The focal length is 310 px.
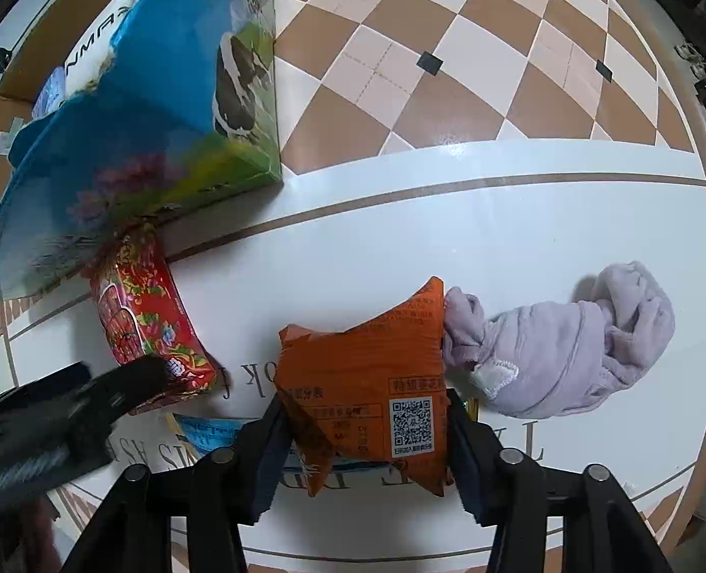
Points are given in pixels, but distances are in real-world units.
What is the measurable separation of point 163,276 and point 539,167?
175 mm

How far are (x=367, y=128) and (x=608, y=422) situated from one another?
0.549ft

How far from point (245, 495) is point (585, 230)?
147mm

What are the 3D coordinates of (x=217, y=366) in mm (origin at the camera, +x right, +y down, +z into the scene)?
(-63, 36, 130)

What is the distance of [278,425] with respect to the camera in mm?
90

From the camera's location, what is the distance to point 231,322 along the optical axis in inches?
4.99

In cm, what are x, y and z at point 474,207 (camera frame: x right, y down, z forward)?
(4.5, -3.0, 10.7)

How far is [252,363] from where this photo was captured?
12.6 centimetres

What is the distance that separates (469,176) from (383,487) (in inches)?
5.36

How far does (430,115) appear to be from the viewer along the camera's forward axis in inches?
4.29

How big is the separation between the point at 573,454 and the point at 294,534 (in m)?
0.149

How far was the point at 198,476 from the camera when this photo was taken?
62mm

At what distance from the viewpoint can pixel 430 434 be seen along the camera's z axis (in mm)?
88

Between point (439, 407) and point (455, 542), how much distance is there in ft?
0.311

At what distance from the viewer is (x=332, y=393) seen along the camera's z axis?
9.5cm

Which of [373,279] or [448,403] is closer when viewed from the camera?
[448,403]

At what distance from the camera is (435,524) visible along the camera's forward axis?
0.370 feet

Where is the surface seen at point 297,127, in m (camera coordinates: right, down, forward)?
(-0.024, -0.068, 0.119)

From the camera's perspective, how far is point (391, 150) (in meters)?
0.112
